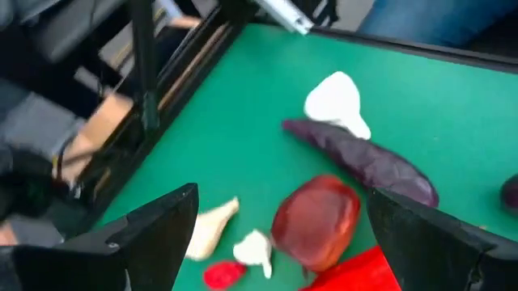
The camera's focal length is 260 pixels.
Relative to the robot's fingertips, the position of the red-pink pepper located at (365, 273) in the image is lower.
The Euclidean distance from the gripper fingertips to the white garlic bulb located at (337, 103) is 165 millimetres.
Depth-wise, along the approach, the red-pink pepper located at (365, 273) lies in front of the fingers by 53 millimetres.
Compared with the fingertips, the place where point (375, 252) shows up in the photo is lower.
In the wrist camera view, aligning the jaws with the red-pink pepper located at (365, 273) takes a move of 67 millimetres to the right and 98 millimetres down.
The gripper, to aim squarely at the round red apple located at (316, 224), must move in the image down.
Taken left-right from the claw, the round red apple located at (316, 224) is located 31 millimetres to the right.
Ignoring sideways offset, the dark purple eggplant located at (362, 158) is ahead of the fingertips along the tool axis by 112 millimetres.
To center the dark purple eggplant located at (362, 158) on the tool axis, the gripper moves 76 millimetres to the right and 30 millimetres down.
